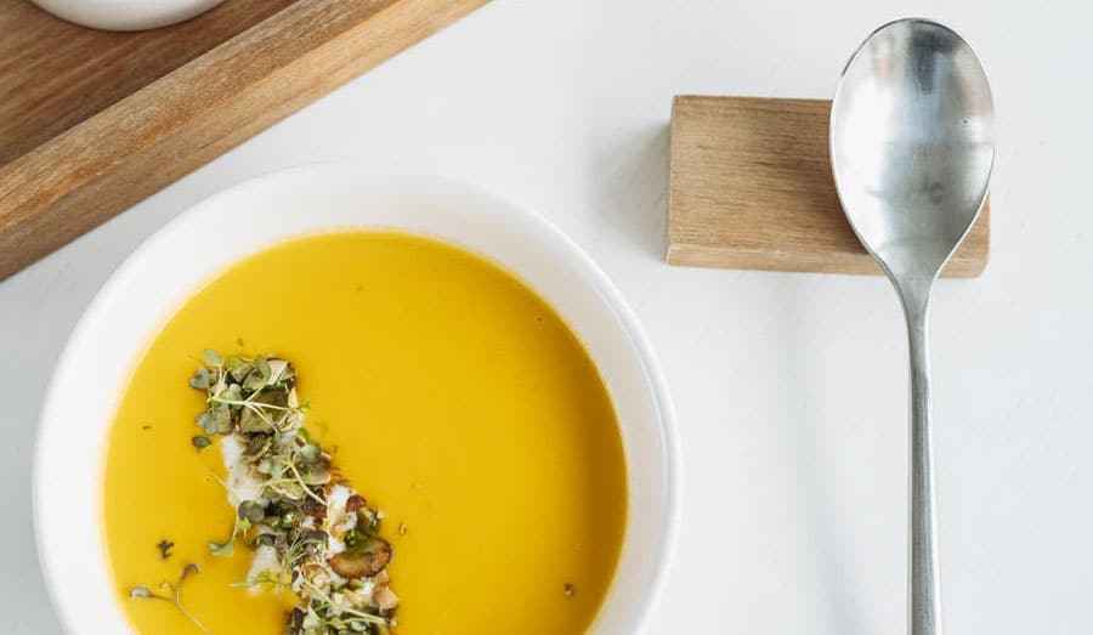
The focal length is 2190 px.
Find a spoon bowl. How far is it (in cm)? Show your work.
Location: (913, 143)
Opposite edges: (906, 270), (916, 20)
Apparent span = √((916 - 906)² + (270 - 20)²) = 250 px
Physical span ≈ 6.4 cm
Depth = focal length × physical span / apparent span = 2190 × 6.4 / 250 = 56.1 cm
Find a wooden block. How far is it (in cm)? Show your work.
Location: (768, 191)
Opposite edges: (670, 152), (979, 273)
Apparent span = √((979 - 670)² + (273 - 152)²) = 332 px
Physical span ≈ 8.5 cm
Depth = focal length × physical span / apparent span = 2190 × 8.5 / 332 = 56.1 cm
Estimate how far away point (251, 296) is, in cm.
55.6
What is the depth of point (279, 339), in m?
0.55
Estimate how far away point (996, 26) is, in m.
0.58
